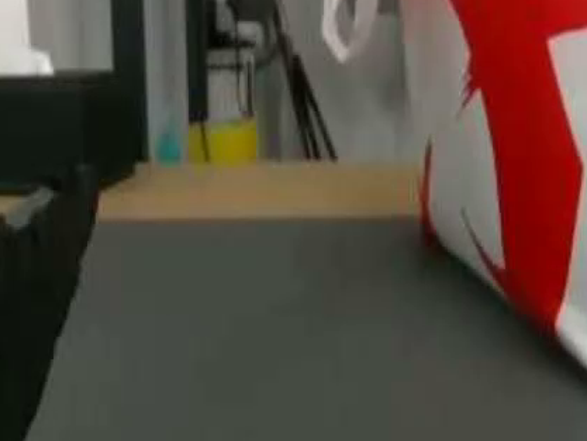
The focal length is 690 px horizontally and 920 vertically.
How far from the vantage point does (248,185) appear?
0.737 metres

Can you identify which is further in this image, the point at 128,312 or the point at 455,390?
the point at 128,312

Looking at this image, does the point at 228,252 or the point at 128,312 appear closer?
the point at 128,312

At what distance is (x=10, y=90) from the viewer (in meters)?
0.715

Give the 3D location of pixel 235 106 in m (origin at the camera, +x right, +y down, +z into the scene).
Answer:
(-0.162, -0.248, 1.973)

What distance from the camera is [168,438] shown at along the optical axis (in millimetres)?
304

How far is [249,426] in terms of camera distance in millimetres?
310

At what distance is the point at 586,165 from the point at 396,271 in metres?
0.190

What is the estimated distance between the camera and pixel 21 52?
0.799m

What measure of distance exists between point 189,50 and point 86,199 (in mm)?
1302

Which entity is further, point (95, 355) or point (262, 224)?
point (262, 224)

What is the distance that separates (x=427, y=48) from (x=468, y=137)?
2.14 inches

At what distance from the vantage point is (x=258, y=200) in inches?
26.84

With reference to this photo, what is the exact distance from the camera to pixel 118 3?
39.22 inches

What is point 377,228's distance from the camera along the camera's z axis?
1.876 ft

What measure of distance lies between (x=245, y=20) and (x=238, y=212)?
168.9 cm

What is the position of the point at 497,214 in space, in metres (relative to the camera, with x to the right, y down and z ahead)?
(0.109, -0.002, 0.359)

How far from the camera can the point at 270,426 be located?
12.15 inches

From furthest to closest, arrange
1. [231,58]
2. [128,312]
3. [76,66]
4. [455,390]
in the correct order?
1. [231,58]
2. [76,66]
3. [128,312]
4. [455,390]

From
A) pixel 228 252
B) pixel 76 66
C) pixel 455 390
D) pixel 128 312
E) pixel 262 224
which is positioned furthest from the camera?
pixel 76 66

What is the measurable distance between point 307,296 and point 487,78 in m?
0.161

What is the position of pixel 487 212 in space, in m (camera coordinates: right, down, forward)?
(0.106, -0.004, 0.368)

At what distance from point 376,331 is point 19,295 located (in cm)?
30.7
